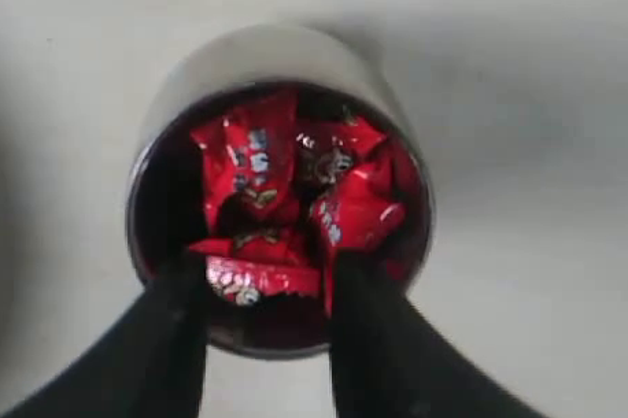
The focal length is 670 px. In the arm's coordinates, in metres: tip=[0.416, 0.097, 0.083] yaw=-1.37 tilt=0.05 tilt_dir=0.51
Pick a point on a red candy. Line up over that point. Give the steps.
Red candy: at (247, 147)
Going straight down, the gripper lands at: (272, 214)
Offset right in the picture ≈ -0.006 m
Offset up in the picture ≈ 0.016 m
Picture right, in the arm's axes = (cos(yaw), sin(yaw)) = (cos(-1.37), sin(-1.37)) = (0.199, -0.980)
Picture up, in the arm's axes = (-sin(yaw), cos(yaw)) = (0.980, 0.199)
Move = offset right · picture right + offset up · picture up = -0.006 · (0.199, -0.980) + 0.016 · (0.980, 0.199) = (0.014, 0.009) m
Goal = tip + move = (0.416, 0.097) + (0.014, 0.009) = (0.430, 0.106) m
Distance to move = √(0.014² + 0.009²) = 0.017 m
Lined up before moving (within 0.02 m)? 0.017 < 0.02, so yes
